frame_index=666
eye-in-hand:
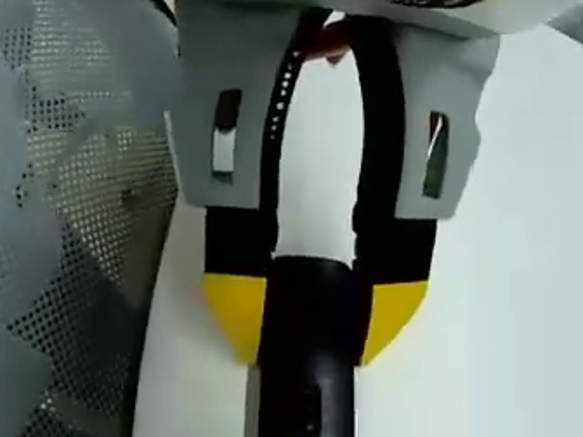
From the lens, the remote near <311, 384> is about 5 inches away.
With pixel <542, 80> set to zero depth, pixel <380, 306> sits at -9 inches.
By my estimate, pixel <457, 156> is 4 inches from the camera.
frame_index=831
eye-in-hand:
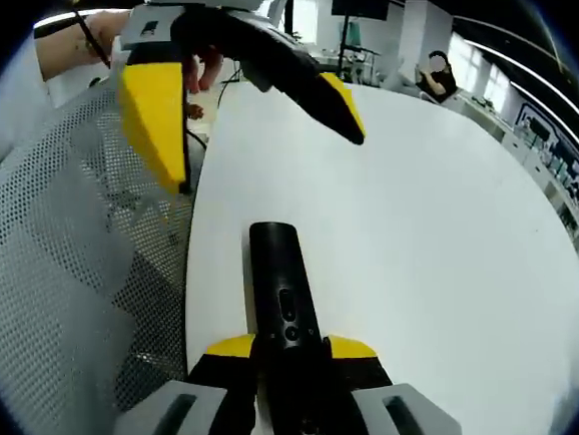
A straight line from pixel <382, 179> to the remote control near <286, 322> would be 8 inches long.
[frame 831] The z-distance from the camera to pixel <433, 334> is 5 inches.
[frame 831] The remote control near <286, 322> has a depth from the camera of 4 inches.
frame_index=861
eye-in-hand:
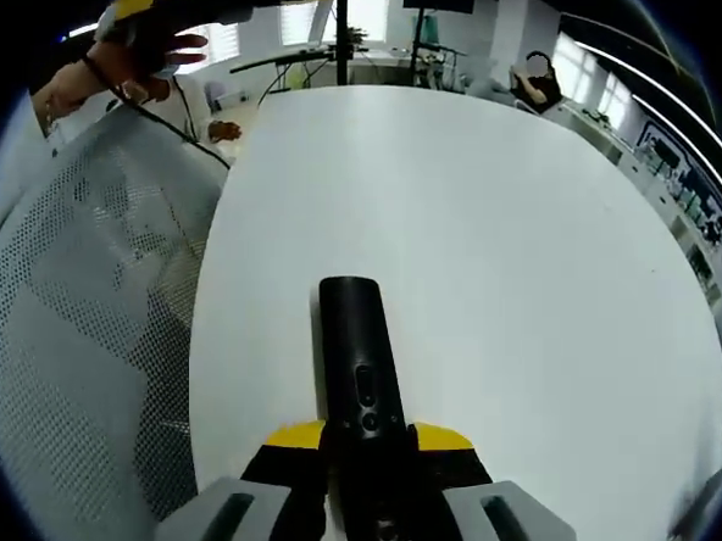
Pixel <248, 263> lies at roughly 7 inches from the camera.
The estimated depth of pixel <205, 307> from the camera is 6 inches.
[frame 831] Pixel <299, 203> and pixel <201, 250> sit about 4 inches from each other.
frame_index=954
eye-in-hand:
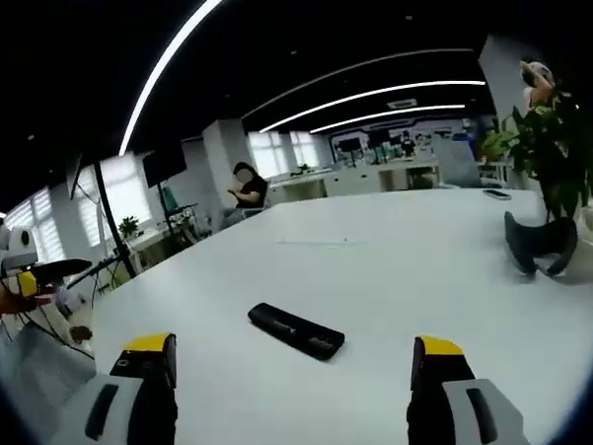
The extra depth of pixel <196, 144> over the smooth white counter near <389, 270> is 133 inches.
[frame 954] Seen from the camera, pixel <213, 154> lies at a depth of 135 inches.
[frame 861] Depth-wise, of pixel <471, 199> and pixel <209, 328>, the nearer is pixel <209, 328>.
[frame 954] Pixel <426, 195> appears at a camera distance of 28 inches.
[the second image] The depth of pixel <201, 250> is 6 inches.
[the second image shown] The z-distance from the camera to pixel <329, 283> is 6 inches.
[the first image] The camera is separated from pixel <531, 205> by 9 inches.
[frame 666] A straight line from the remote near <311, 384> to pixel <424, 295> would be 2 inches long.
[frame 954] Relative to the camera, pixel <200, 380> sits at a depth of 7 inches.
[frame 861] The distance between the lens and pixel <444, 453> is 3 inches.
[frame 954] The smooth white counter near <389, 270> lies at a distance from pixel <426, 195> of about 22 inches.
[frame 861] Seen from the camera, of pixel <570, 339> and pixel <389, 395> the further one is pixel <570, 339>.
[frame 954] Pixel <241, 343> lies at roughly 10 inches from the camera.
